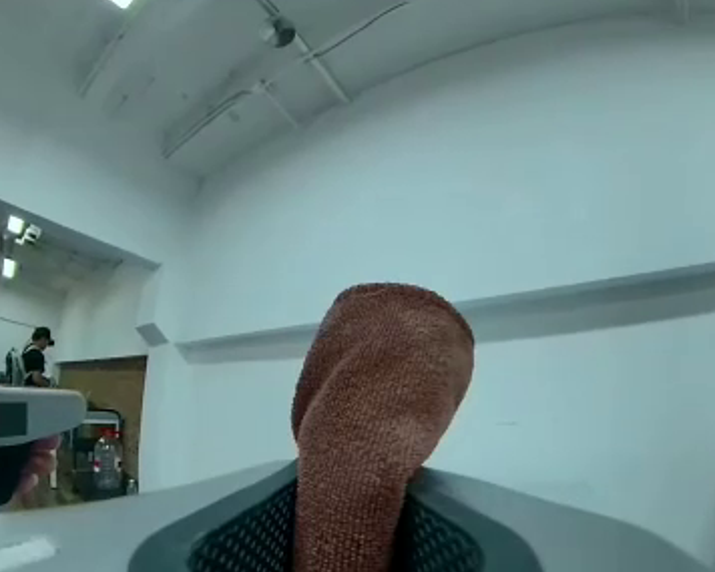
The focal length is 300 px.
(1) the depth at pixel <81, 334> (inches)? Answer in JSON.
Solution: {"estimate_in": 135.6}
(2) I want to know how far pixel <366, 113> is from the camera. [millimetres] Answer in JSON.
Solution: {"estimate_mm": 1749}
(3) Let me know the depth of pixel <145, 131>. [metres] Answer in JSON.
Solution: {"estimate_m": 2.122}
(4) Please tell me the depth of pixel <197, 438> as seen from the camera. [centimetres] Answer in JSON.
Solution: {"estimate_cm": 178.1}
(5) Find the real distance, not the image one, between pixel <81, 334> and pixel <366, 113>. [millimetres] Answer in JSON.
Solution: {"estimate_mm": 4716}
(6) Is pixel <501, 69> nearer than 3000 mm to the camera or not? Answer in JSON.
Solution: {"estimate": true}
